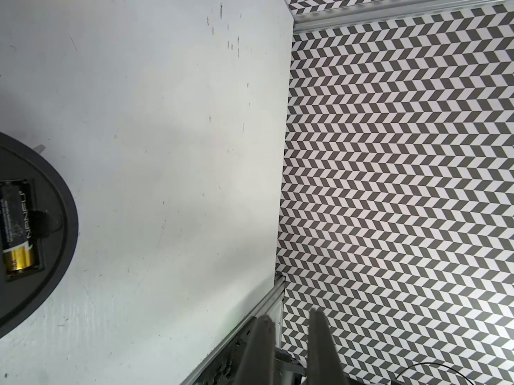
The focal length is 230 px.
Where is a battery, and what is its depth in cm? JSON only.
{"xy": [20, 252], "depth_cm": 14.5}
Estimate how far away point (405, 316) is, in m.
0.64
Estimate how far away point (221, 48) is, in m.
0.40
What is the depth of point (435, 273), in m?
0.60
